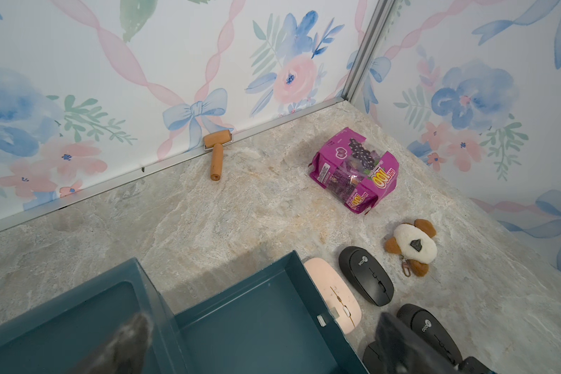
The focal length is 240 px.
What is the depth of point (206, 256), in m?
0.393
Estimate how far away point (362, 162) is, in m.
0.477
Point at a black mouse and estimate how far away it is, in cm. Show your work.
Position in the image: (361, 268)
Edges: (353, 286), (380, 264)
Size in pixels = sqrt((380 - 353)^2 + (286 - 264)^2) = 35 px
True size ≈ 5.6 cm
Distance = focal length * true size / size in pixels = 240 * 5.6 / 35 = 38.4 cm
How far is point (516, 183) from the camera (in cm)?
51.8
